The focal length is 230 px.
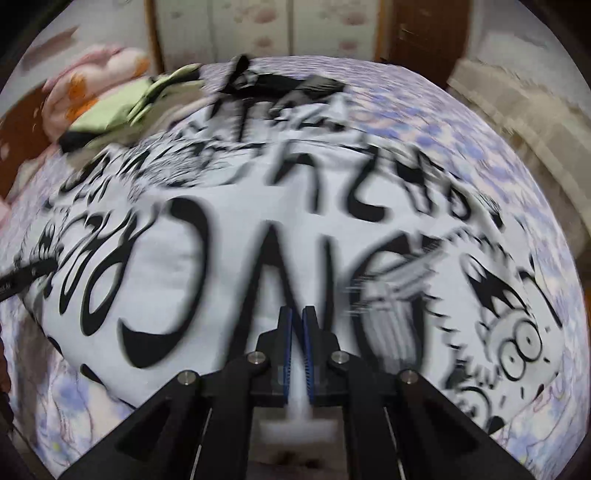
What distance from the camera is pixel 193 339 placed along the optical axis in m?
0.11

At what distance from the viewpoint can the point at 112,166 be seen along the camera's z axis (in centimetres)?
23.7

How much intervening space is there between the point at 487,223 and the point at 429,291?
12.2 cm

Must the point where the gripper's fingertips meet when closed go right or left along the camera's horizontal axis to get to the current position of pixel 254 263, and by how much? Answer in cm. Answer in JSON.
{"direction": "left", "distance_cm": 2.8}

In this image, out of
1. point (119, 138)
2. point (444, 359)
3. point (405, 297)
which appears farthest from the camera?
point (119, 138)

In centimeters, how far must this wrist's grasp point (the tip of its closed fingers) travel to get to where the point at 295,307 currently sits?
0.7

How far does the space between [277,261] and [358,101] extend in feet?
1.37

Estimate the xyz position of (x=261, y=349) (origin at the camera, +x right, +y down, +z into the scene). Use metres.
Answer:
(-0.014, 0.039, 0.085)

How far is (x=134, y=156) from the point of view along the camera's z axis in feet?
0.81

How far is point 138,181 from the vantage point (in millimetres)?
203

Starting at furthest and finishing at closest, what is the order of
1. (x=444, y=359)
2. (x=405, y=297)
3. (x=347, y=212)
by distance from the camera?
(x=347, y=212) → (x=405, y=297) → (x=444, y=359)

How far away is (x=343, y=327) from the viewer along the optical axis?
4.97 inches

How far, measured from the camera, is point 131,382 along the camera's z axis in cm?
9.4

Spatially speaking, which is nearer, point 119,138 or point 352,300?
point 352,300

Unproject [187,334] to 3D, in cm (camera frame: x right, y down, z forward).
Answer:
(-6.3, 4.6, 11.4)

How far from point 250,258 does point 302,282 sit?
37 mm

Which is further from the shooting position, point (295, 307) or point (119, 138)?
point (119, 138)

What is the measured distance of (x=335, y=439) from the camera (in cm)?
7.7

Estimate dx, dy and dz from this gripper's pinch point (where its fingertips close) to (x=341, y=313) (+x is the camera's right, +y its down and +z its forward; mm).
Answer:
(26, -1, 2)

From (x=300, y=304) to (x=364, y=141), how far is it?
21.4 cm

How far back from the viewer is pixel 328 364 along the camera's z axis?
0.240ft

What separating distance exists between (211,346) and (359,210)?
148 mm

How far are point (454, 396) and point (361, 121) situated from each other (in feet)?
1.20

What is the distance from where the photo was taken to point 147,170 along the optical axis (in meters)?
0.22

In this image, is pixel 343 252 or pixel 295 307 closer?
pixel 295 307

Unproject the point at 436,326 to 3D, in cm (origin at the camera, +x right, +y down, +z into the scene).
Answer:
(9.2, 4.8, 12.3)

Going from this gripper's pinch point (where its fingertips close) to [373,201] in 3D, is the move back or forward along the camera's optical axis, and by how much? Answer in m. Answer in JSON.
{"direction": "forward", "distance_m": 0.057}
